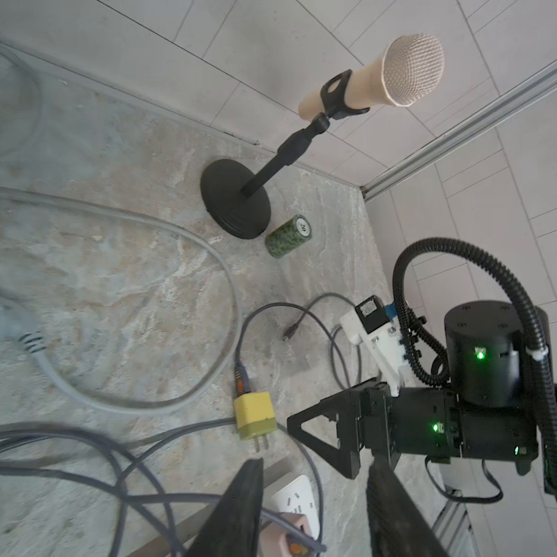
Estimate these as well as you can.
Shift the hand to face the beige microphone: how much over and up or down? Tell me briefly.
Just 7.1 cm right and 12.1 cm up.
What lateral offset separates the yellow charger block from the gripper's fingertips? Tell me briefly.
Roughly 7.3 cm left for the yellow charger block.
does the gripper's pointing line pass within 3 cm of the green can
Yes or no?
no
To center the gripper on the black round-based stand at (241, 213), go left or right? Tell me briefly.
Going by the photo, left.
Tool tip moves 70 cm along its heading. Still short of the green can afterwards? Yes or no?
no
